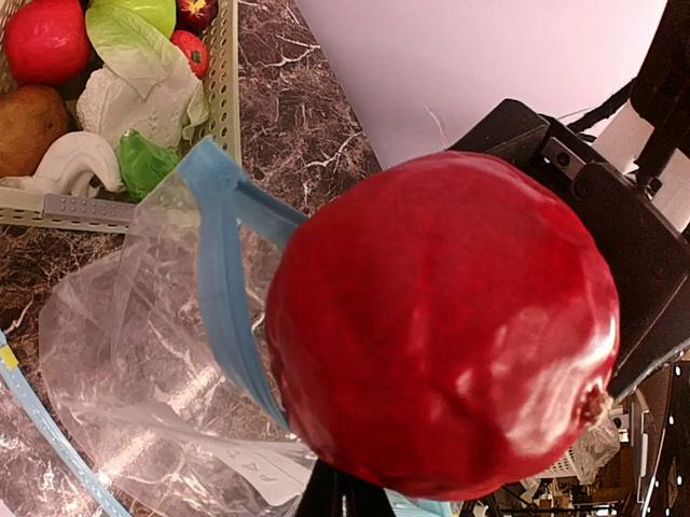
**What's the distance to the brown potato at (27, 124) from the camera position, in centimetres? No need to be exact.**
roughly 16 centimetres

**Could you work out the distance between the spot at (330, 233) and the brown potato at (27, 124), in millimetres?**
roughly 227 millimetres

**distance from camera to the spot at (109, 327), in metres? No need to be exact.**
roughly 0.24 metres

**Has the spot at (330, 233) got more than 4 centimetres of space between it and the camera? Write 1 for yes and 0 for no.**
1

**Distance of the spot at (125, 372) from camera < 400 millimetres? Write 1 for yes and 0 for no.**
1

